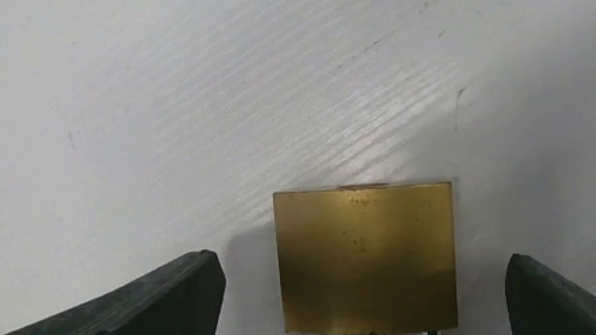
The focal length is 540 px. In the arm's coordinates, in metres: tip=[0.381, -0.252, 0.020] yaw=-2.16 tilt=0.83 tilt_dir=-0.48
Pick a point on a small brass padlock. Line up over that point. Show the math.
Small brass padlock: at (364, 250)
Spot straight below the gripper: (361, 262)
Offset right in the picture ≈ 0.001 m
Offset up in the picture ≈ 0.004 m
Picture right, in the arm's axes = (cos(yaw), sin(yaw)) = (cos(-2.16), sin(-2.16)) = (-0.556, -0.831)
Picture up, in the arm's axes = (-sin(yaw), cos(yaw)) = (0.831, -0.556)
Move = offset right * picture right + offset up * picture up = 0.001 * (-0.556, -0.831) + 0.004 * (0.831, -0.556) = (0.003, -0.003) m
Target = tip + move = (0.381, -0.252) + (0.003, -0.003) = (0.384, -0.255) m
Distance to move = sqrt(0.003^2 + (-0.003)^2) = 0.004 m
Lined up before moving (within 0.02 m)? 0.004 < 0.02, so yes
